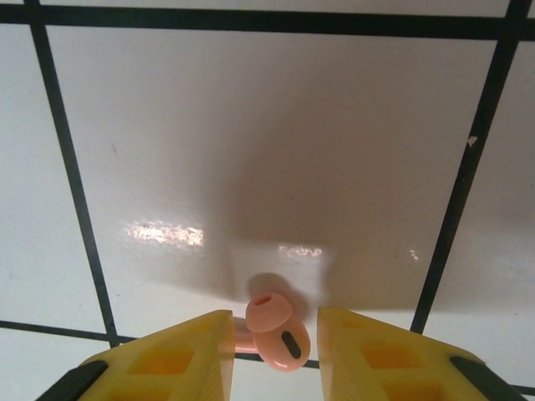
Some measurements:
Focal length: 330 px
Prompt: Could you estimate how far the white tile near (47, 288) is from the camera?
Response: 11.0 cm

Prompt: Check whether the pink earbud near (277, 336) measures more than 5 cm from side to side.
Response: No

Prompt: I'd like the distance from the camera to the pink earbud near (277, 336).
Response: 9.0 cm

